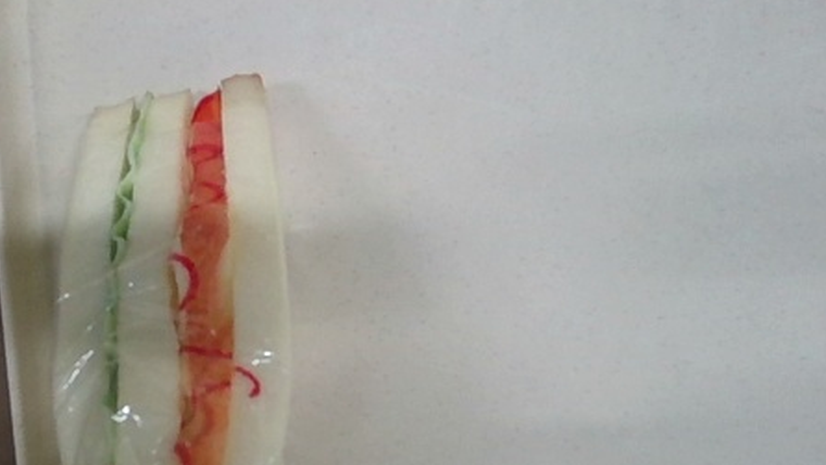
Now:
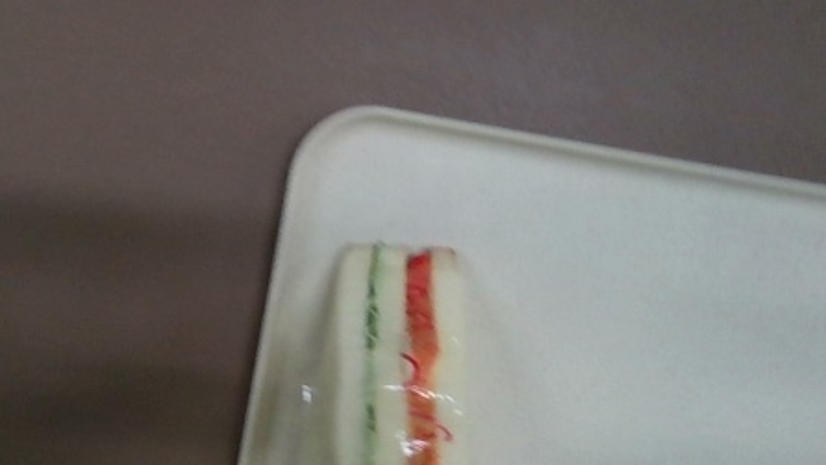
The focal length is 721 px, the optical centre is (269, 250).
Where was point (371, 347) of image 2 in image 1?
[117, 258]
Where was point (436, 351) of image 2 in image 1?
[225, 235]
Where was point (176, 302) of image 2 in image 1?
out of view
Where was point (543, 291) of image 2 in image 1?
[422, 118]
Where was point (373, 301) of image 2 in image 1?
[127, 181]
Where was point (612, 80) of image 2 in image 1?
out of view
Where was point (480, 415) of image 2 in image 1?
[370, 338]
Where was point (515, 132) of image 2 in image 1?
out of view
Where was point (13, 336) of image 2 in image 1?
out of view
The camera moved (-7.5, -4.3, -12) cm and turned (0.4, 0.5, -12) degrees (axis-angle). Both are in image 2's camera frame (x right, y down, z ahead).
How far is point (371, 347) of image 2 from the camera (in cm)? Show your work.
Match in image 1: (117, 258)
Lens distortion: small
With the camera's turn undone = (117, 258) rotated by (-0.4, -0.5, 12) degrees = (112, 231)
Shift in x = 112 - 371 = -259 px
Pixels from centre = 112 - 269 = -157 px
Depth = (focal length * move right - pixels from centre * move ahead) / shift = (721 * (-7.5) - (-157) * (-12)) / (-259) = (-5407.5 - 1884) / (-259) = -7291.5 / (-259) = 28.2 cm
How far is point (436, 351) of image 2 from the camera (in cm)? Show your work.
Match in image 1: (225, 235)
Lens distortion: small
With the camera's turn undone = (225, 235) rotated by (-0.4, -0.5, 12) degrees = (222, 231)
Shift in x = 222 - 436 = -214 px
Pixels from centre = 222 - 269 = -47 px
Depth = (focal length * move right - pixels from centre * move ahead) / shift = (721 * (-7.5) - (-47) * (-12)) / (-214) = (-5407.5 - 564) / (-214) = -5971.5 / (-214) = 27.9 cm
